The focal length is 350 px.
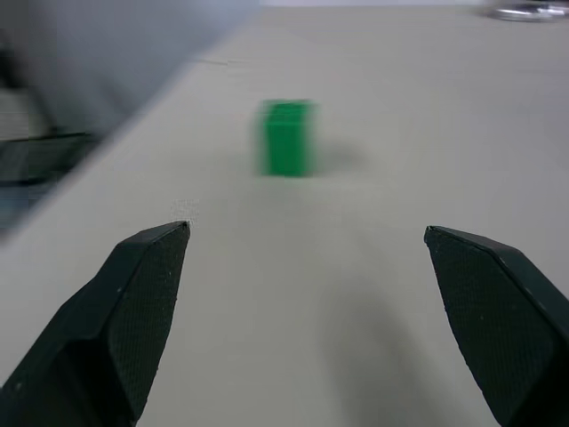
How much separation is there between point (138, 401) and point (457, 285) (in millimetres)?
76

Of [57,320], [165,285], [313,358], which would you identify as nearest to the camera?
[57,320]

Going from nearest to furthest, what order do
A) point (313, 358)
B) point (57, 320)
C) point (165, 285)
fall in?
point (57, 320)
point (165, 285)
point (313, 358)

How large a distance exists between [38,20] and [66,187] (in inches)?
35.65

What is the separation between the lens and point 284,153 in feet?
0.72

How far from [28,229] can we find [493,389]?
0.23 m

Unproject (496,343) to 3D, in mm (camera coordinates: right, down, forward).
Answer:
(43, 26, 70)

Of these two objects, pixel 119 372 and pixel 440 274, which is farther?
pixel 440 274

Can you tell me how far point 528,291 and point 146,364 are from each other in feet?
0.25

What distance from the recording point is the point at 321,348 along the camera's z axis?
0.408ft

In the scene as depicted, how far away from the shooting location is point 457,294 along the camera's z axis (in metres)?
0.09

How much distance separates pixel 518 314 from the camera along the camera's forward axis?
64 mm

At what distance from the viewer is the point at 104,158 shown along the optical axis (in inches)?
10.27

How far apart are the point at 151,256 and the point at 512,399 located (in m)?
0.08

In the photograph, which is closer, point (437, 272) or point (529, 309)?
point (529, 309)

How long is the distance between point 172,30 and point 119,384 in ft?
3.03

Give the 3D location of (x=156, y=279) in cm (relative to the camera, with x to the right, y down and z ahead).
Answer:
(-2.8, 1.4, 7.6)

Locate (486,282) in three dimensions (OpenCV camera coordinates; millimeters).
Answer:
(43, 14, 74)

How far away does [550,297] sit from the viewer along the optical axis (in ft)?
0.21

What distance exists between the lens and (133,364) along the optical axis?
0.214 feet

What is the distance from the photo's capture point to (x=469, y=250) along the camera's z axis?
8.1cm

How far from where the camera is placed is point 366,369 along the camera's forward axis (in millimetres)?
116

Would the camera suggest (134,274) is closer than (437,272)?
Yes
